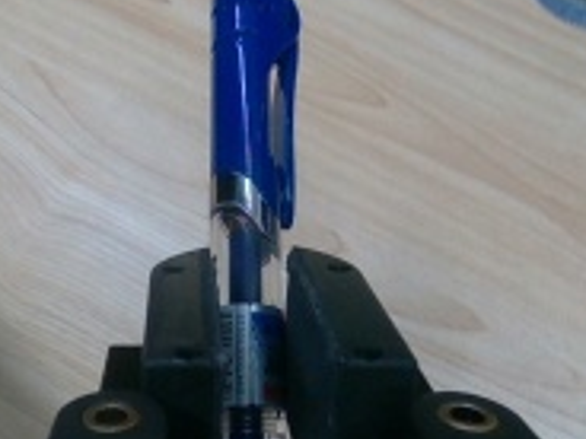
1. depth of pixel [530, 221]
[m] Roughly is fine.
0.26
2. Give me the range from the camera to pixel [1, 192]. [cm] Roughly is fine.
24
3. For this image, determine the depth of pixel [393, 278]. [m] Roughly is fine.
0.24
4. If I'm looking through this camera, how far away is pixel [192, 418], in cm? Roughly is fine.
7
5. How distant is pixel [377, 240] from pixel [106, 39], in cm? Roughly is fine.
13
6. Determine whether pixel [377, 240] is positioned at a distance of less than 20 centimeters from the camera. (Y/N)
N.
